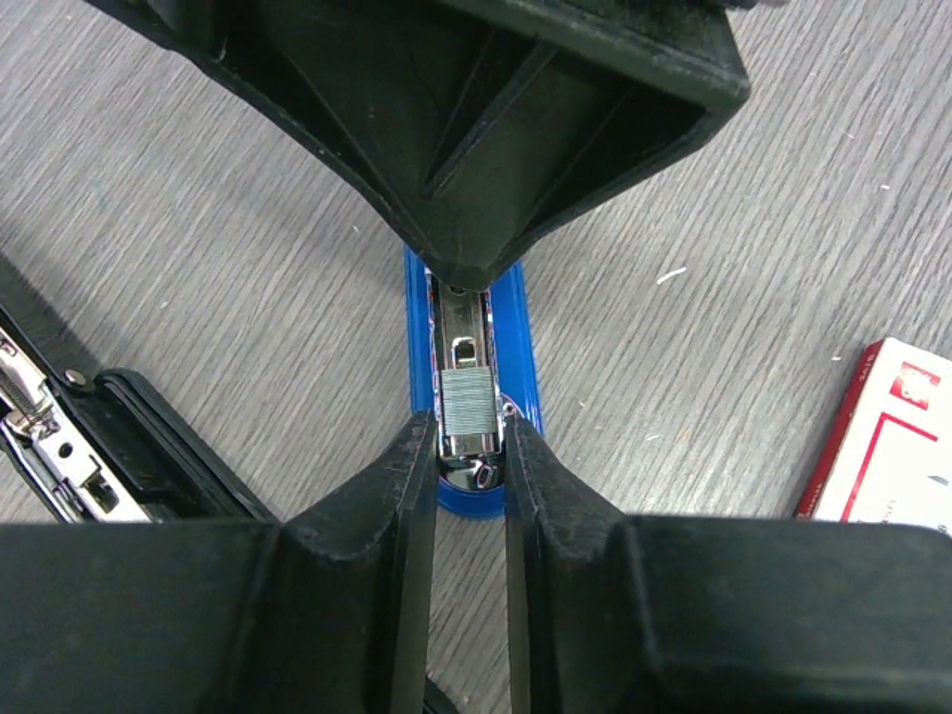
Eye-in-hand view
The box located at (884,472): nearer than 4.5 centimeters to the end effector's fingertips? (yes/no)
No.

